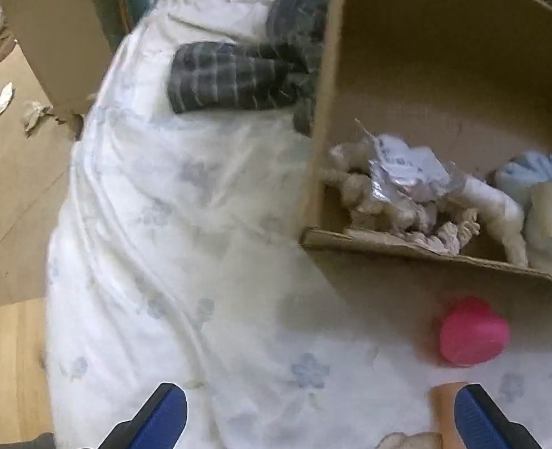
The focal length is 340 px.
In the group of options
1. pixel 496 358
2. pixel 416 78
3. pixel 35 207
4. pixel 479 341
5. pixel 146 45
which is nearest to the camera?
pixel 479 341

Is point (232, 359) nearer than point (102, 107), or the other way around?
point (232, 359)

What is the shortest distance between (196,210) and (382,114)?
0.15 meters

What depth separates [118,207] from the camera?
0.781 feet

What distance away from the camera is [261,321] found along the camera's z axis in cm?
19.5

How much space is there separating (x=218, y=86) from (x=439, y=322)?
249 millimetres

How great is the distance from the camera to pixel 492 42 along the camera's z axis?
0.20 meters

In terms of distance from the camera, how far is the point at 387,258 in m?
0.21

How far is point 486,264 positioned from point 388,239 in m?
0.05

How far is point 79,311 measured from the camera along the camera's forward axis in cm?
20.1

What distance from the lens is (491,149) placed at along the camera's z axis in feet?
0.76

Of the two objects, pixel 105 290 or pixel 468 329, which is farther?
pixel 105 290

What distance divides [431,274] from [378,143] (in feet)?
0.30

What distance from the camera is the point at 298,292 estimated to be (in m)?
0.20

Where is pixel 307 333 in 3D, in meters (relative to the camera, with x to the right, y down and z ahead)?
(0.018, 0.063, 0.191)

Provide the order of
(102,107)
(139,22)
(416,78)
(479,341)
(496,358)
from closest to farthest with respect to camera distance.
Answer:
1. (479,341)
2. (496,358)
3. (416,78)
4. (102,107)
5. (139,22)

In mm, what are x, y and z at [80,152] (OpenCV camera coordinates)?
(-179, -73, 273)

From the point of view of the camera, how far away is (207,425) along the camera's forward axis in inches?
6.58

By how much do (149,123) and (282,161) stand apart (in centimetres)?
12.4

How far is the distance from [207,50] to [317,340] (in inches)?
10.78

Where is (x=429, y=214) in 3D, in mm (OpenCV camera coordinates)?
(103, -9, 216)

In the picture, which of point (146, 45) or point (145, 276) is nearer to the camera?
point (145, 276)

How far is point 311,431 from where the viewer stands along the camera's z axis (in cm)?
16.5
